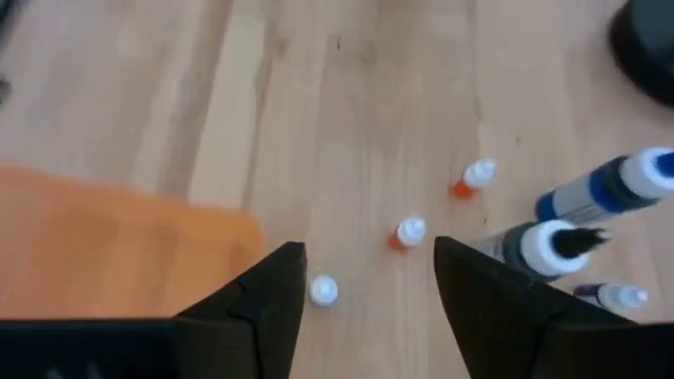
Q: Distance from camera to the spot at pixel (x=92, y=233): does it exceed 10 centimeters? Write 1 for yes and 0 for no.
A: 1
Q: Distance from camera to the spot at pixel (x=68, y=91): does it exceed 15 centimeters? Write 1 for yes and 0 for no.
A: 1
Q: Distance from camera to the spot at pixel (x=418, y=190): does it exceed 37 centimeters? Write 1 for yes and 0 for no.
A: 0
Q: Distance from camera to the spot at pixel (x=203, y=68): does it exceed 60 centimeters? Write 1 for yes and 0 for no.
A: 0
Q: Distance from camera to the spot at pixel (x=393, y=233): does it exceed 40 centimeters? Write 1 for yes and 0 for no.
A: 0
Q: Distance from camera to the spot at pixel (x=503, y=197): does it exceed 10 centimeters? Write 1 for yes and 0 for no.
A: 1
